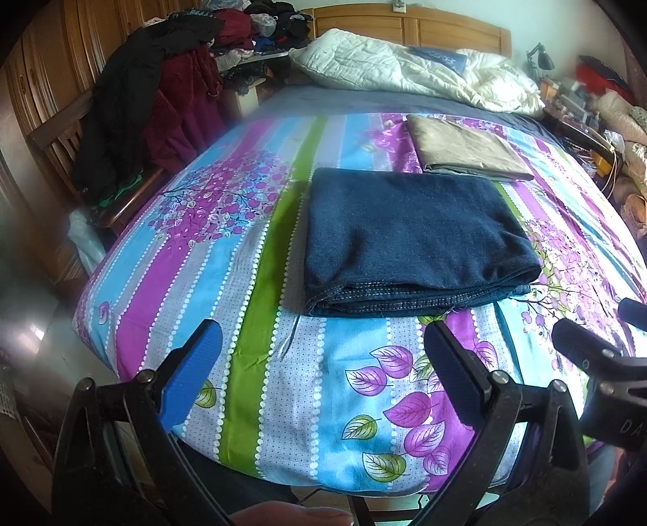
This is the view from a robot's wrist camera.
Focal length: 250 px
Need depth of the spot at <427, 421> from the camera. Answer in a sentence. -> From the lens, the spot at <427, 421> is about 192 millimeters away.
Which is closer to where the photo was taken from, the white quilt seen at <413, 73> or the striped floral bedspread seen at <227, 308>? Answer in a sentence. -> Of the white quilt seen at <413, 73> and the striped floral bedspread seen at <227, 308>, the lower depth value goes to the striped floral bedspread.
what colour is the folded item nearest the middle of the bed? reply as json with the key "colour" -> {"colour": "dark blue"}
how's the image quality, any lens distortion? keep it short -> fairly clear, with wide-angle distortion
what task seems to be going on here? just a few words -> folding clothes on a bed
